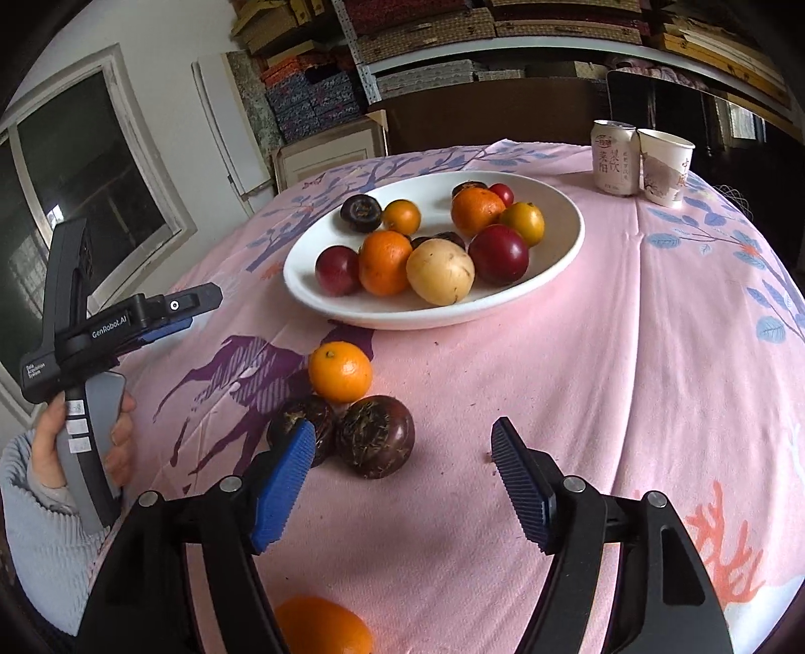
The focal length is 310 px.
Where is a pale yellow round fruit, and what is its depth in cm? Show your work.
Pixel: (440, 271)
Edges: (417, 294), (464, 251)
Apparent size = sqrt((464 - 417)^2 + (294 - 251)^2) = 64 px
Physical size: about 3.9 cm
Depth = focal length * physical size / apparent size = 310 * 3.9 / 64 = 18.9 cm
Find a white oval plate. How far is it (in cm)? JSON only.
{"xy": [437, 316], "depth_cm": 15.8}
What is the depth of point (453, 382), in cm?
17.1
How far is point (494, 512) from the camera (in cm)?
11.4
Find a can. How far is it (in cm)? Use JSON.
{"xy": [616, 142], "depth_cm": 23.0}
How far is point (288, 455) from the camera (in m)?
0.089
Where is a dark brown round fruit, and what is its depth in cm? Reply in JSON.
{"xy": [376, 430], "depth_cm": 13.5}
